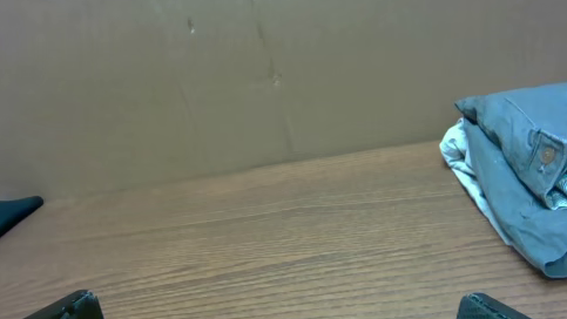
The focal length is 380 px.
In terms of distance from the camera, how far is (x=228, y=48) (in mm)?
581

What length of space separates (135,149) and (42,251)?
0.716 ft

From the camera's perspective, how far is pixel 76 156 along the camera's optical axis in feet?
2.285

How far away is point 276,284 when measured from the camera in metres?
0.382

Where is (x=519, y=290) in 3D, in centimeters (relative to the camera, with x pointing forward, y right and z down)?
(30.8, 19.3, 10.7)

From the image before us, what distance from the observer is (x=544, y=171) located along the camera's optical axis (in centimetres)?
33.0

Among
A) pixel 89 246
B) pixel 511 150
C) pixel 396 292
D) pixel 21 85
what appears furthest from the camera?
pixel 21 85

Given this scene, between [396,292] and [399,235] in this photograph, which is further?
[399,235]

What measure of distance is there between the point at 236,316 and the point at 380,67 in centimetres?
40.6

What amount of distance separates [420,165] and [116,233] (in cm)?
45.5

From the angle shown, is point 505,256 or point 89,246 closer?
point 505,256

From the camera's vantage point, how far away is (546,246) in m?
0.302

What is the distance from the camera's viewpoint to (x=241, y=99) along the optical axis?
0.615m

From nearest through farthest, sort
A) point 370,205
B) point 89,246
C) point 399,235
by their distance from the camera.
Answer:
1. point 399,235
2. point 370,205
3. point 89,246

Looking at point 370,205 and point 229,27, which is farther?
point 229,27

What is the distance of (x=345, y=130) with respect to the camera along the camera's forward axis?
62.1cm

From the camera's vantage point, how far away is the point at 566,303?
288 mm

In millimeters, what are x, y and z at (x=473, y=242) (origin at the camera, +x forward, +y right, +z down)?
(373, 187, 82)

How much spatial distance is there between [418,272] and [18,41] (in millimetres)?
676

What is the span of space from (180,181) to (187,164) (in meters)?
0.038

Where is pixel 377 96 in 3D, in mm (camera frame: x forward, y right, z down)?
(591, 144, -96)

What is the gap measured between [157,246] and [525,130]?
0.444m

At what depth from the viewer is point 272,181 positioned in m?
0.606
